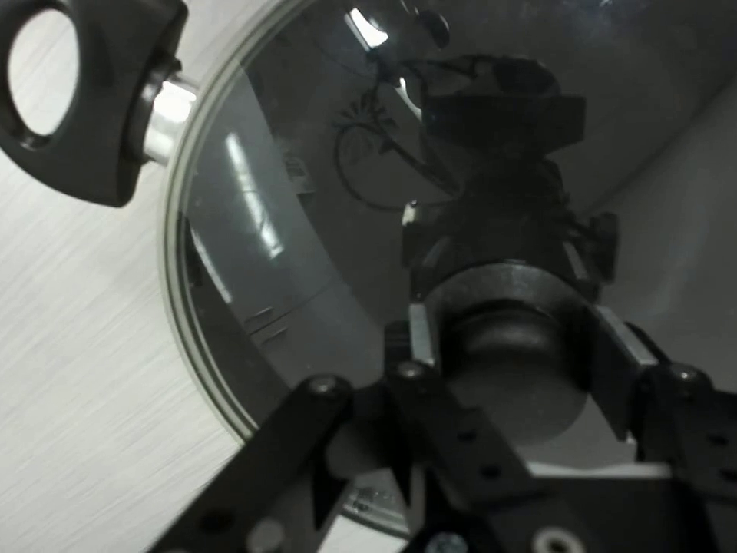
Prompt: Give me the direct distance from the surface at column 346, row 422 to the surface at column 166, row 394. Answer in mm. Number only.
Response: 332

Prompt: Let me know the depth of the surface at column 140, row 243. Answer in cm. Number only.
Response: 35.5

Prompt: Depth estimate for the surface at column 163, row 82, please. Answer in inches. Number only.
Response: 7.9

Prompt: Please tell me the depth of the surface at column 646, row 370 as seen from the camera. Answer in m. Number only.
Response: 0.127

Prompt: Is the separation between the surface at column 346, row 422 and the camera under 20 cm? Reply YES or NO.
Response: YES

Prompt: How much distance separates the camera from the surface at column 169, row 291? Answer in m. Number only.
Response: 0.226

